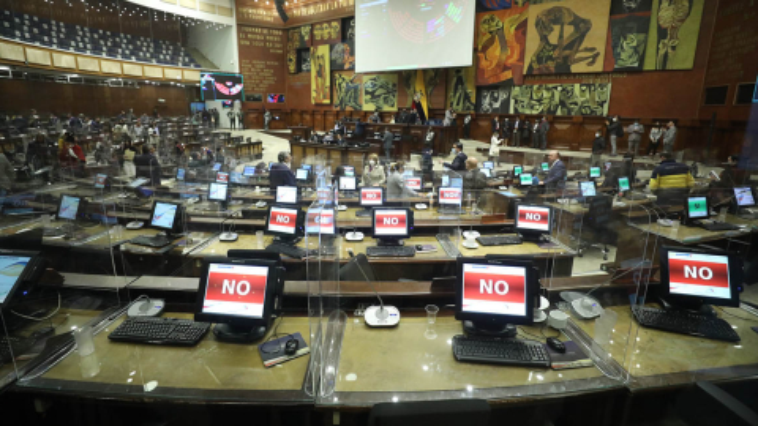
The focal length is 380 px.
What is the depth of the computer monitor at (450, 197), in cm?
551.6
